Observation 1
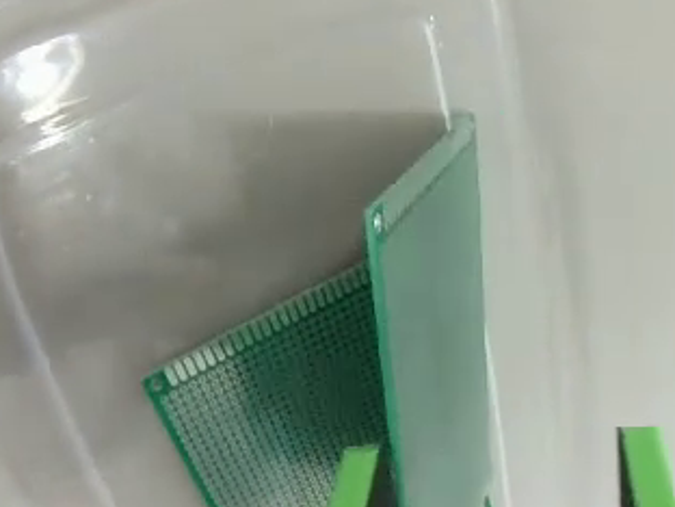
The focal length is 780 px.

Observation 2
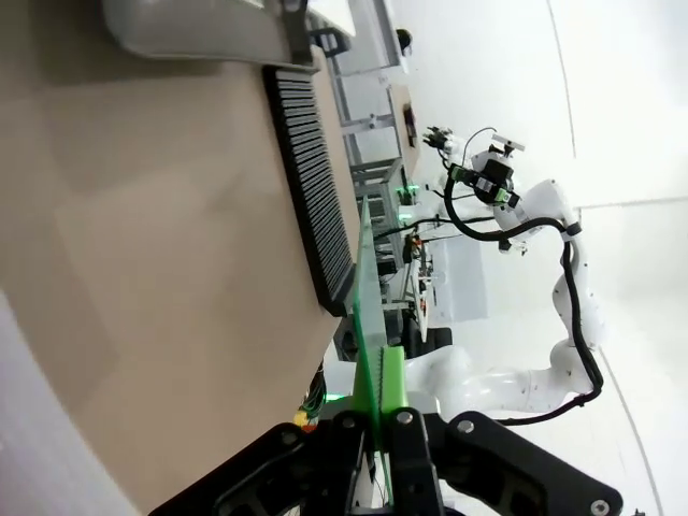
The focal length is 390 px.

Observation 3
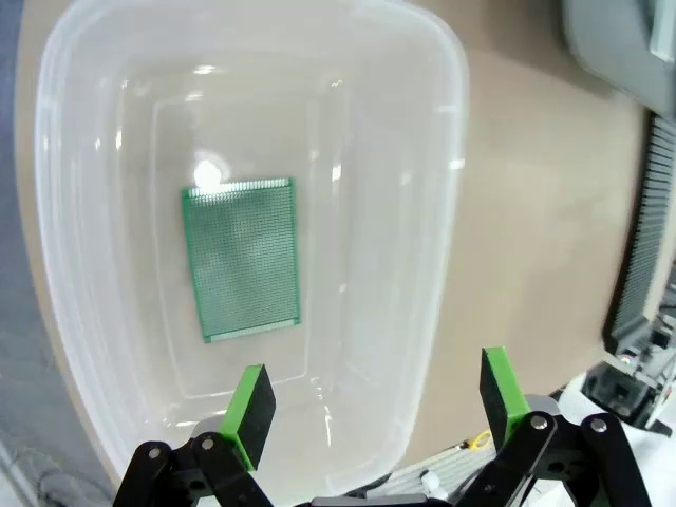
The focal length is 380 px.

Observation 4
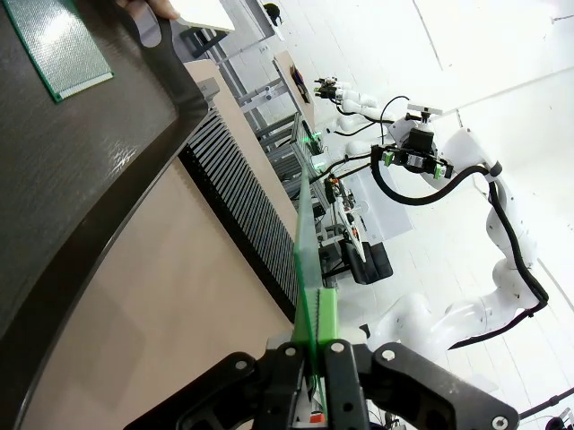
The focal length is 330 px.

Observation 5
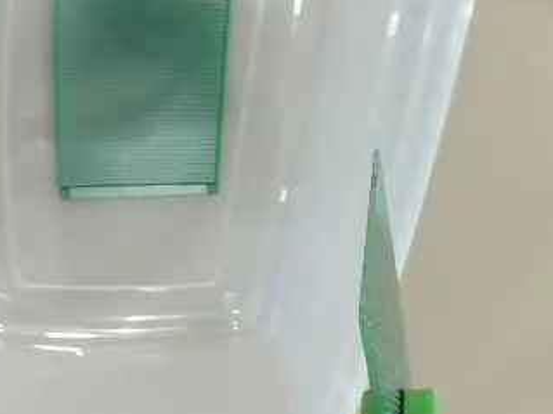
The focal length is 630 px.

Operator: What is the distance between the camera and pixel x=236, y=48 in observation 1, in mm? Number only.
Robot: 169
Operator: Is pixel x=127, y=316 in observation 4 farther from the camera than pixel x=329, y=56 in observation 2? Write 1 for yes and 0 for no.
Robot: 0
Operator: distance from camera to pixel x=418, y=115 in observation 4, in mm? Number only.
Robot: 620
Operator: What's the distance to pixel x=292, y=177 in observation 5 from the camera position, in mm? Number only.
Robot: 330
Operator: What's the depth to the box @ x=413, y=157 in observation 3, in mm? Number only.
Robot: 228
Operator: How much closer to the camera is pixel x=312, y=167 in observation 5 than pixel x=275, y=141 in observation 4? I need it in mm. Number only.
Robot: 2334
